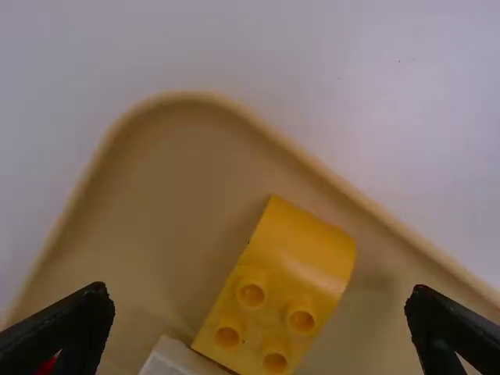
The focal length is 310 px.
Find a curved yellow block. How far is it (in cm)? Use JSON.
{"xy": [285, 285], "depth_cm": 8.8}
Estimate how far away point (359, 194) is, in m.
0.10
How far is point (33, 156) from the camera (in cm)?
11.6
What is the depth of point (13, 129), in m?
0.11
